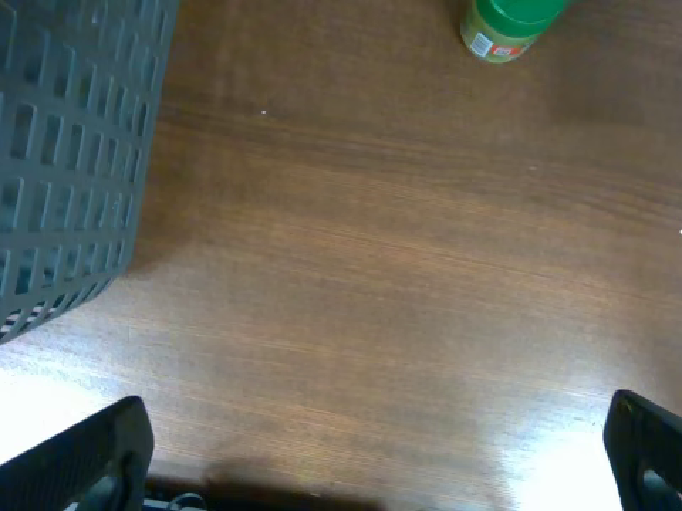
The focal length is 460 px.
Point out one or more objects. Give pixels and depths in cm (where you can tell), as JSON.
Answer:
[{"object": "jar", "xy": [509, 26], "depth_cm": 33.6}, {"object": "dark mesh basket", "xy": [24, 169]}]

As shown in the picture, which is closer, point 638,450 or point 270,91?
point 638,450

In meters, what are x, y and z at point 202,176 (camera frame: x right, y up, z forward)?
(-0.123, 0.071, 0.428)

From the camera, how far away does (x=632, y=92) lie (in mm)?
402

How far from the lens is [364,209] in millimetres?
420

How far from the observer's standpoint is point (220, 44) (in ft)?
1.385

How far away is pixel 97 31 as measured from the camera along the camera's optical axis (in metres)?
0.285

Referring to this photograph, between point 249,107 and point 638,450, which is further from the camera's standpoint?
point 249,107

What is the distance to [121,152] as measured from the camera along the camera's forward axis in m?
0.358

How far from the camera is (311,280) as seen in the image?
42.6 cm

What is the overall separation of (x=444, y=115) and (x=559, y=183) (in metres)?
0.124

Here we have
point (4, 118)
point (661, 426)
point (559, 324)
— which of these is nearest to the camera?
point (661, 426)

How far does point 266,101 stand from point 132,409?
0.370 m

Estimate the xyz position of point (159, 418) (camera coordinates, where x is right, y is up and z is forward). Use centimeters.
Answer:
(-16.6, -15.0, 43.9)

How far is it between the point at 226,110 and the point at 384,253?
19.1cm

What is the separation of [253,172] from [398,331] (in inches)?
7.70

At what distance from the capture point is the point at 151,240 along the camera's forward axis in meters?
0.433

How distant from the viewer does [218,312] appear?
1.417ft
